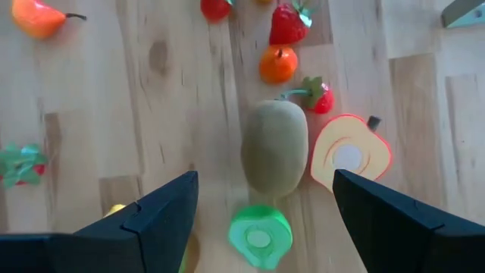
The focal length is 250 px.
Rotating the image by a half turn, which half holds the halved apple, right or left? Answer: left
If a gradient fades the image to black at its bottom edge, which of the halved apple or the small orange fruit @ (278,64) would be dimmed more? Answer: the halved apple
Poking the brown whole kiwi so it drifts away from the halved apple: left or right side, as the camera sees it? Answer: right
